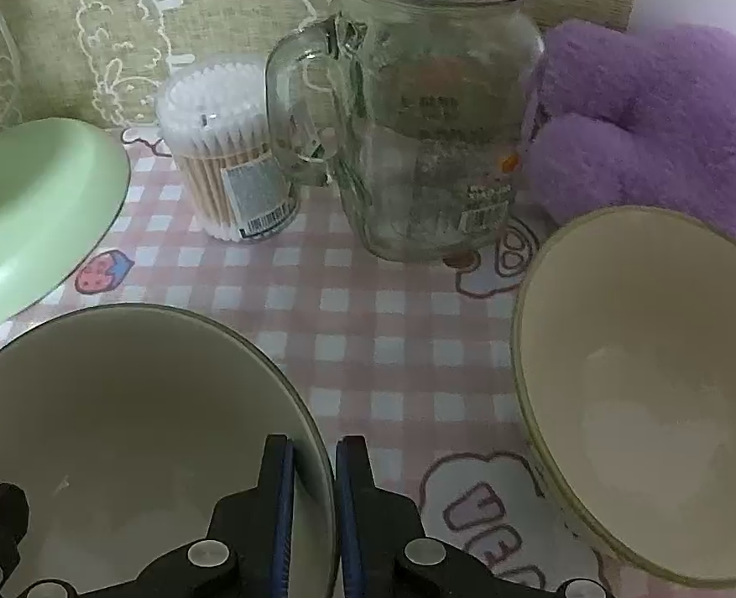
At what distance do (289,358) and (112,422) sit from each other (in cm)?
7.8

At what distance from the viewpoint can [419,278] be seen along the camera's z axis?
23.1 centimetres

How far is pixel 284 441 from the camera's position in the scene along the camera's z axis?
113 millimetres

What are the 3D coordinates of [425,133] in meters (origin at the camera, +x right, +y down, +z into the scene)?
(0.022, -0.060, 0.181)

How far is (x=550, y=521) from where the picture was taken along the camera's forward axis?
168 millimetres

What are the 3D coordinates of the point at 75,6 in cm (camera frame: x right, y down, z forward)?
(-16.8, -18.0, 23.7)

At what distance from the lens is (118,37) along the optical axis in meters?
0.258

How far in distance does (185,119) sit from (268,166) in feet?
0.135

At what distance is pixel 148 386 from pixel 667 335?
0.178 m

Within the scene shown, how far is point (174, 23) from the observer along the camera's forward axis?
252 millimetres

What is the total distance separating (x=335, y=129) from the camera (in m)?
0.201

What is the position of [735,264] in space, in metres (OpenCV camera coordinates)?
(0.135, -0.014, 0.154)

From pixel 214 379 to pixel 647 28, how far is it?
26.6cm

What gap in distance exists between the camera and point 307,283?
0.229m

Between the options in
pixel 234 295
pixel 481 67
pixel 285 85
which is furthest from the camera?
pixel 234 295

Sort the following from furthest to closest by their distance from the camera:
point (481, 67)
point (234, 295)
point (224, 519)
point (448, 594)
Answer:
point (234, 295), point (481, 67), point (224, 519), point (448, 594)

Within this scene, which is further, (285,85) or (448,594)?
(285,85)

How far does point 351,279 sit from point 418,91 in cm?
9.3

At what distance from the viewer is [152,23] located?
252 millimetres

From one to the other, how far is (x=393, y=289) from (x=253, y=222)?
71 millimetres

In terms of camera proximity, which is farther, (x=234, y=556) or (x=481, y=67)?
(x=481, y=67)

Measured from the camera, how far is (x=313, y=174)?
22.5 centimetres

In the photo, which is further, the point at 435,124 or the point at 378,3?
the point at 435,124
